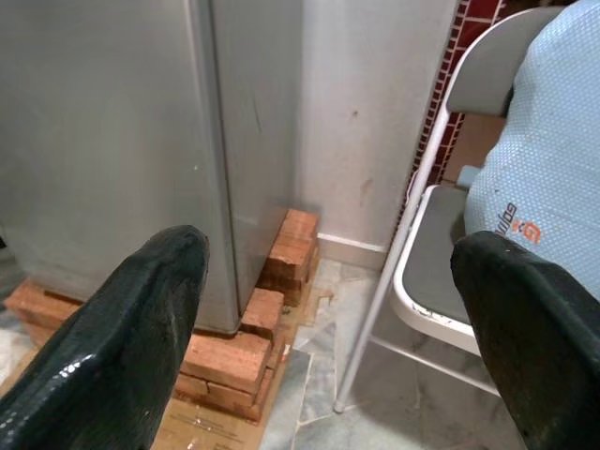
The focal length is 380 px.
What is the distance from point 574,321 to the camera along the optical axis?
0.06 meters

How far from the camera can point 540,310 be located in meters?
0.07

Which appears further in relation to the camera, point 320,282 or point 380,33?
point 320,282

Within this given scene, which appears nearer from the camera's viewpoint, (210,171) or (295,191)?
(210,171)

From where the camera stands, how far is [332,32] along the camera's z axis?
30.39 inches

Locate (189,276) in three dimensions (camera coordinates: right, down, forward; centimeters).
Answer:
(-2.5, 1.3, 8.7)

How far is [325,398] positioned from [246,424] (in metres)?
0.18

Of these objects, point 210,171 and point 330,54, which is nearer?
point 210,171

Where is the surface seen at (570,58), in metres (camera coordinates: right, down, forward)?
(0.368, -0.215, 0.520)

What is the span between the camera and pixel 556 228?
51.6 cm

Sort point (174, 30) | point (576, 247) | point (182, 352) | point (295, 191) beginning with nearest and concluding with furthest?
point (182, 352)
point (174, 30)
point (576, 247)
point (295, 191)

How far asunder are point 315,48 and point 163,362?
82.5 cm

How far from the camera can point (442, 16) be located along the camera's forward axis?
0.69 metres

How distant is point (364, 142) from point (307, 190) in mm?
213

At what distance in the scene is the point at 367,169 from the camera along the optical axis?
93.8 centimetres

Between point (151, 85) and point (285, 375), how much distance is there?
713 mm

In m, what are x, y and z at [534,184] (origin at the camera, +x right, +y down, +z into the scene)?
(0.328, -0.046, 0.530)

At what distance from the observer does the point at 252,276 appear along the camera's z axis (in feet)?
2.55

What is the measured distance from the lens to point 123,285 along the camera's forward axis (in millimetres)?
68

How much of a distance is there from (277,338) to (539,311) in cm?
86.1

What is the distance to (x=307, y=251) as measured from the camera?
0.92 meters

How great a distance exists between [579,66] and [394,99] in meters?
0.35

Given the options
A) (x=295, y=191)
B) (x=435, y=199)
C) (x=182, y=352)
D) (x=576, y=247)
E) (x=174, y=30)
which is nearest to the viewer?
(x=182, y=352)
